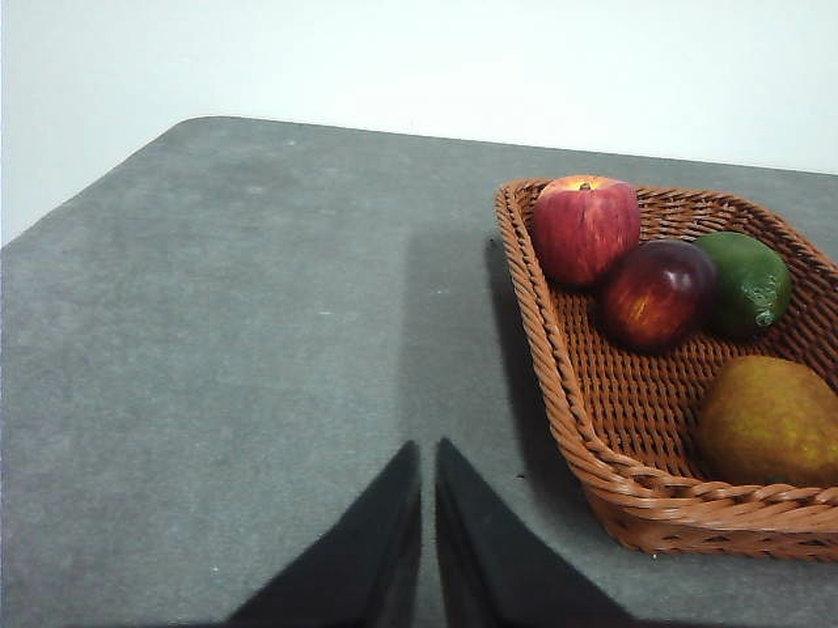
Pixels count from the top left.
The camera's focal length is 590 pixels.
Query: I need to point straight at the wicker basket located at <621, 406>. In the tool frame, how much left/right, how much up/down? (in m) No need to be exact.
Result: Move 0.10 metres to the right and 0.08 metres down.
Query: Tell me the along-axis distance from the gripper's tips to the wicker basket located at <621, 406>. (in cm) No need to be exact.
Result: The wicker basket located at <621, 406>: 17 centimetres.
